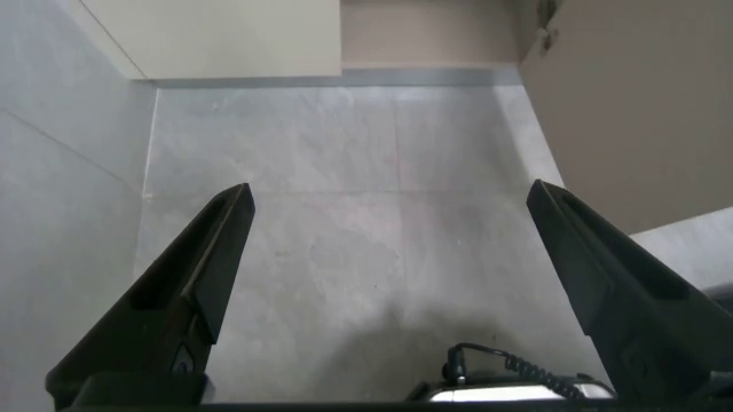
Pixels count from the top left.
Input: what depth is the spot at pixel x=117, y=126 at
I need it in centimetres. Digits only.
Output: 70.6
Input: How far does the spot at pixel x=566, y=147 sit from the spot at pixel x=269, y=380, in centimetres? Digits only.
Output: 69.7
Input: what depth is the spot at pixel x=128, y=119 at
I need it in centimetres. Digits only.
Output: 74.3
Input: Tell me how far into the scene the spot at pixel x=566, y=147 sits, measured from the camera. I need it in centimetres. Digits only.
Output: 67.4
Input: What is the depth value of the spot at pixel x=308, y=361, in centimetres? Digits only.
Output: 71.7
